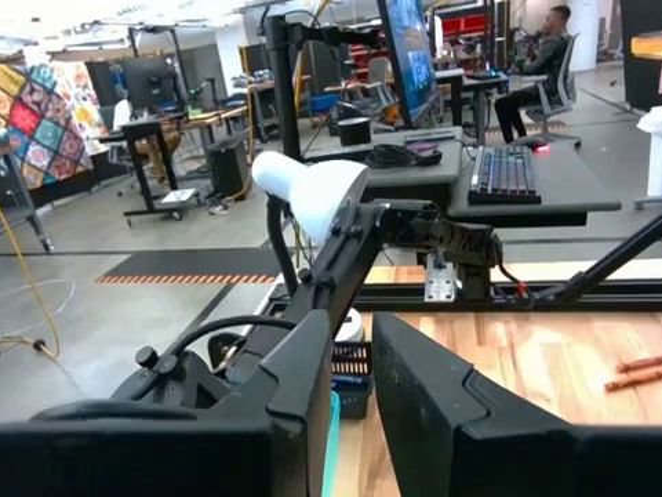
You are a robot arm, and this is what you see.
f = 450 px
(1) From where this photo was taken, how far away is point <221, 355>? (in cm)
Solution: 74.0 centimetres.
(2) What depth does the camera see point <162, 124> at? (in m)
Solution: 4.180 metres.
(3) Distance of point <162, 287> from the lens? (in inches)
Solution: 119.2 inches.
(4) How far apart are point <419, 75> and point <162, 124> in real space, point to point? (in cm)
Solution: 361.3 centimetres.
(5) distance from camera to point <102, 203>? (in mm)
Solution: 5205 millimetres.
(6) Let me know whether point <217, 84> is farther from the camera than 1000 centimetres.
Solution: No.
